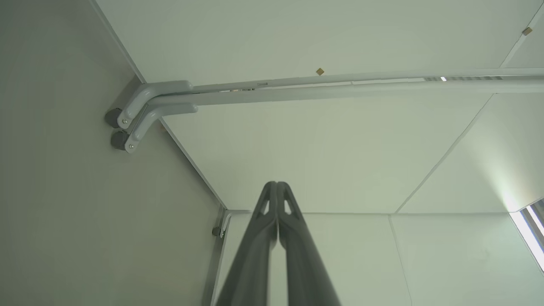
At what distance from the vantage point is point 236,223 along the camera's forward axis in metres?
0.931

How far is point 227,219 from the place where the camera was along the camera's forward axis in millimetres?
955

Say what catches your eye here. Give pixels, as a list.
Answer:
- grey rail (340,91)
